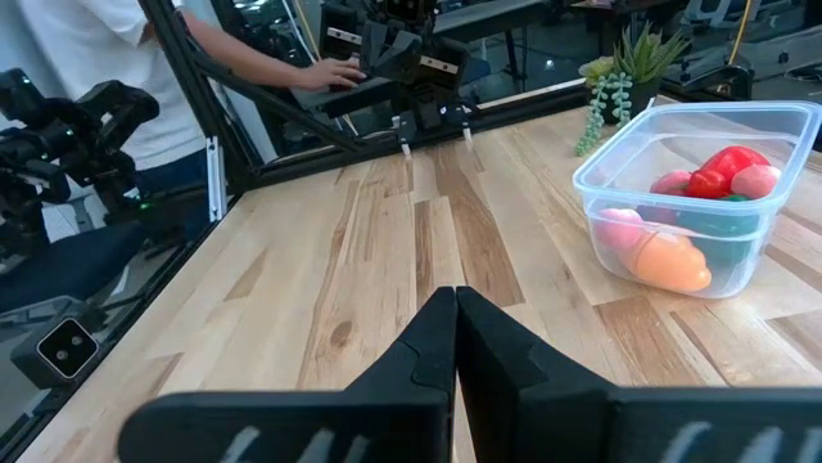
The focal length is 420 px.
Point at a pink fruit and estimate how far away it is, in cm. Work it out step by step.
Position in the image: (618, 232)
Edge pixels: (595, 229), (642, 229)
Size in the image = 642 - 595 = 47 px
Physical size ≈ 3.2 cm
Depth = focal length * physical size / size in the image = 420 * 3.2 / 47 = 28.6 cm
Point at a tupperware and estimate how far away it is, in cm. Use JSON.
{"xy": [709, 233], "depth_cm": 24.6}
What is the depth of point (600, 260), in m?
0.326
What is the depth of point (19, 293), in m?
1.429
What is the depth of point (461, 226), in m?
0.457
